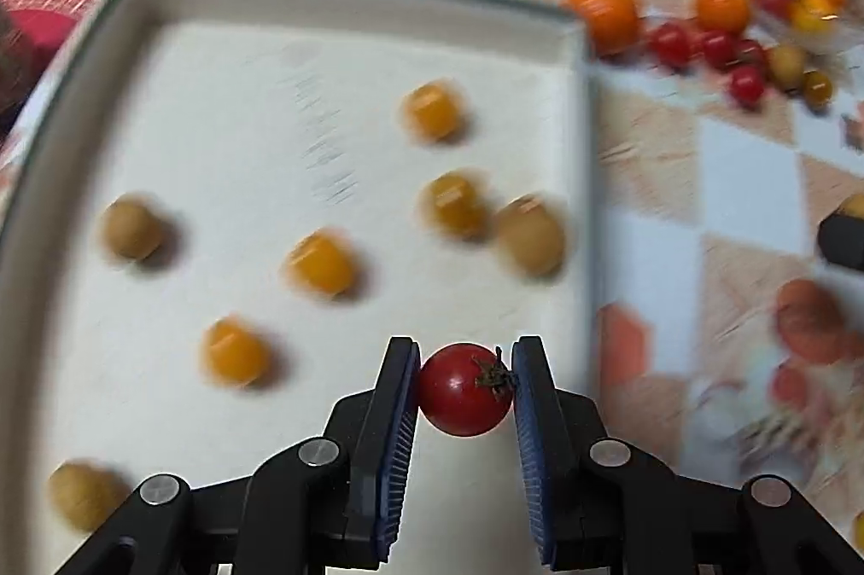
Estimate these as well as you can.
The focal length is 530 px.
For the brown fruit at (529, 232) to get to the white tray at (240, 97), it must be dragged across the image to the left.
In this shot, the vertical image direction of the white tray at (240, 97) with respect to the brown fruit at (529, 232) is up.
